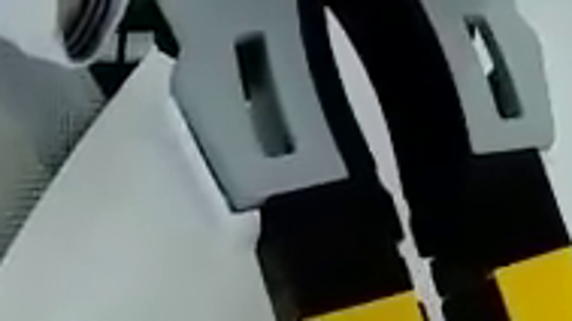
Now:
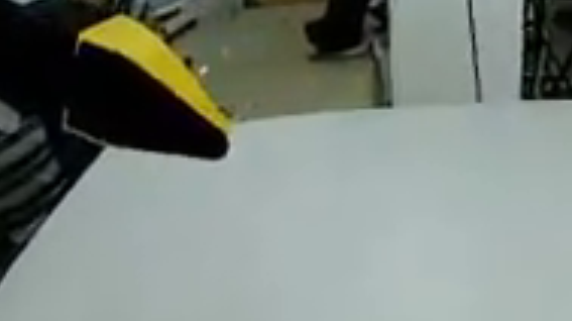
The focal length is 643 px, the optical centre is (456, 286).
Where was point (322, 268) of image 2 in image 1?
hidden
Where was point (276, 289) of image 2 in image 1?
hidden
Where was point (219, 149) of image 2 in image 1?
moved
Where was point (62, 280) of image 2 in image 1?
hidden
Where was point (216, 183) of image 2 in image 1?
out of view
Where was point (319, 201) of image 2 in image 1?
hidden
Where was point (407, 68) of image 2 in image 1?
out of view
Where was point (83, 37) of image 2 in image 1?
moved
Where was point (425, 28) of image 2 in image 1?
out of view
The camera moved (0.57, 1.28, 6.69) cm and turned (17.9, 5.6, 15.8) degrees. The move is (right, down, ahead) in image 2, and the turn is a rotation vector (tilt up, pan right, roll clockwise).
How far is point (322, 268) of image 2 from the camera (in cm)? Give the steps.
Match in image 1: hidden, so can't triangulate
Estimated depth ≈ 25.2 cm
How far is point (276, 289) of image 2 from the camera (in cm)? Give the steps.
Match in image 1: hidden, so can't triangulate
Estimated depth ≈ 24.0 cm
